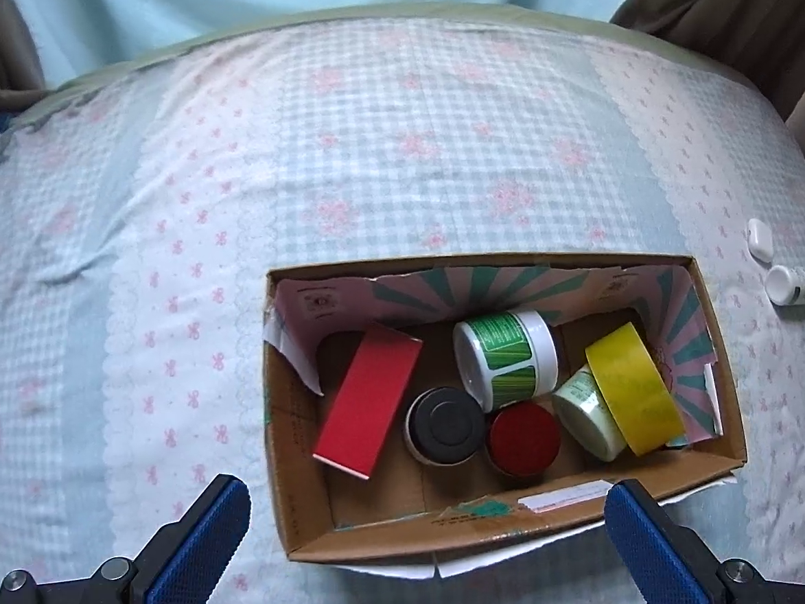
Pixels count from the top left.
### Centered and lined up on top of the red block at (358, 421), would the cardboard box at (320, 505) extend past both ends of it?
Yes.

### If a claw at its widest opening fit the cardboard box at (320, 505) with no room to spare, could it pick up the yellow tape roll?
Yes.

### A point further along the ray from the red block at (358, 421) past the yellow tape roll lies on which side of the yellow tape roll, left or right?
Right.

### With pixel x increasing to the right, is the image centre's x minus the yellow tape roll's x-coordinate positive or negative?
Negative.

